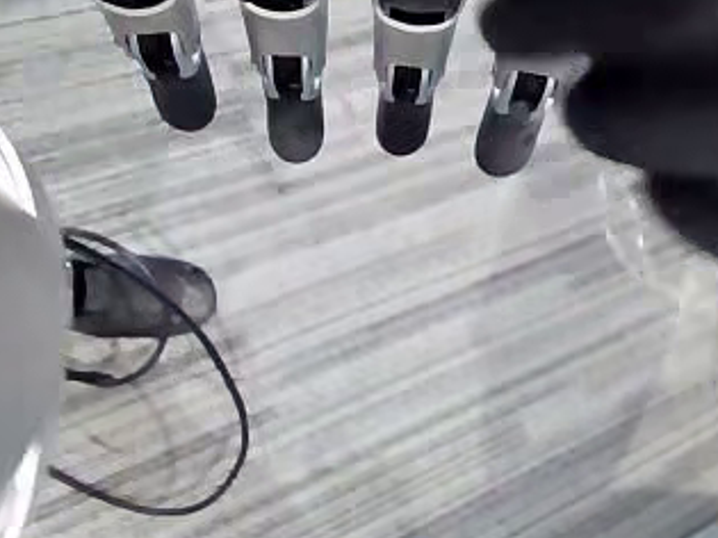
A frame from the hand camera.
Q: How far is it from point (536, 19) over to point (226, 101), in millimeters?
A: 586 mm.
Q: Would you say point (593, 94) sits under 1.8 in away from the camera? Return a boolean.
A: False
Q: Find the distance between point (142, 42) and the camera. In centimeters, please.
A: 14.5 cm.
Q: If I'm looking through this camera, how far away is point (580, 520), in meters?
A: 0.666 m.
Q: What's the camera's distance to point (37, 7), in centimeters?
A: 58.3 cm.
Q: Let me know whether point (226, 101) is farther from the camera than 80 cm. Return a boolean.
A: False
